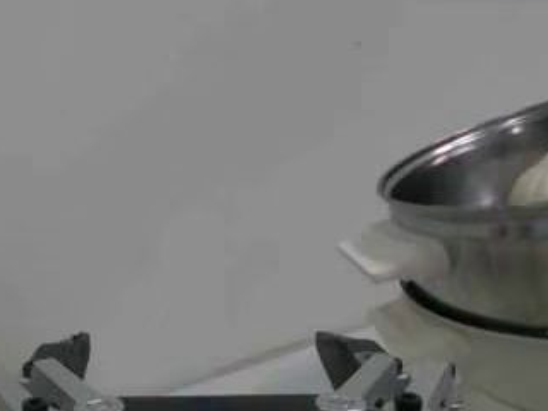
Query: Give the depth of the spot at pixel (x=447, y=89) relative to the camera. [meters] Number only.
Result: 0.690
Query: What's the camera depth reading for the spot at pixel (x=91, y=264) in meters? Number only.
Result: 0.662
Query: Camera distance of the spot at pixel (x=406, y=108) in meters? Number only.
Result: 0.687
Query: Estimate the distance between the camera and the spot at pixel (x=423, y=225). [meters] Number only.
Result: 0.353
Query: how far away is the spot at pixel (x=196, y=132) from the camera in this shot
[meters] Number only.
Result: 0.656
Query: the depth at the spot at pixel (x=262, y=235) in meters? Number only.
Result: 0.690
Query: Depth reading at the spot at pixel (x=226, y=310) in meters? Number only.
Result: 0.700
